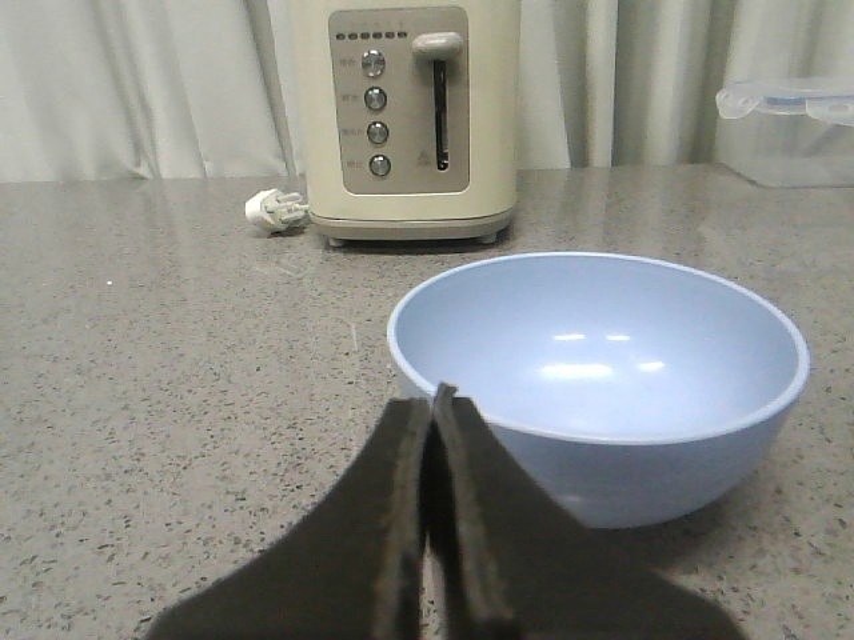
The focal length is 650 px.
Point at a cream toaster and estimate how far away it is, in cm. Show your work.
Position in the image: (407, 120)
Edges: (302, 122), (515, 122)
Apparent size = 515 - 302 = 213 px
Real size: about 13.9 cm
Depth = focal length * real size / apparent size = 650 * 13.9 / 213 = 42.4 cm
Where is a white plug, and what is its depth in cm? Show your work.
Position in the image: (275, 210)
Edges: (273, 188), (279, 232)
Apparent size = sqrt((279 - 273)^2 + (232 - 188)^2) = 44 px
Real size: about 3.3 cm
Depth = focal length * real size / apparent size = 650 * 3.3 / 44 = 48.8 cm
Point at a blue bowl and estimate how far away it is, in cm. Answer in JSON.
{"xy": [601, 372], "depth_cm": 27.8}
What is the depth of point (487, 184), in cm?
43.1
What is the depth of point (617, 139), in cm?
69.1
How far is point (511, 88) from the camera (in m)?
0.419
